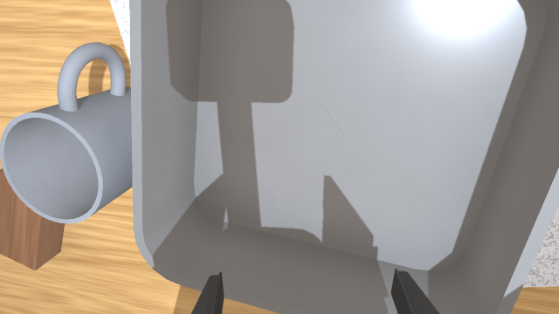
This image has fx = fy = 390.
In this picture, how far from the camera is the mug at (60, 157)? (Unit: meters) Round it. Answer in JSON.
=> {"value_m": 0.28}
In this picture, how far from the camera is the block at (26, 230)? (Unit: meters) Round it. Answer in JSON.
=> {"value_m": 0.33}
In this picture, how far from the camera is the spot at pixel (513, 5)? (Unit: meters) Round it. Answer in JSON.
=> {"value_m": 0.21}
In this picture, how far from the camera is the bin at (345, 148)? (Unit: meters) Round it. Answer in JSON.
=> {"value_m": 0.27}
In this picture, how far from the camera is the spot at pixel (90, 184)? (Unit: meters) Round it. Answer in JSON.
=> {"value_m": 0.28}
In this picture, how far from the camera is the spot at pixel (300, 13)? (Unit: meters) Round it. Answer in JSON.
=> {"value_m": 0.24}
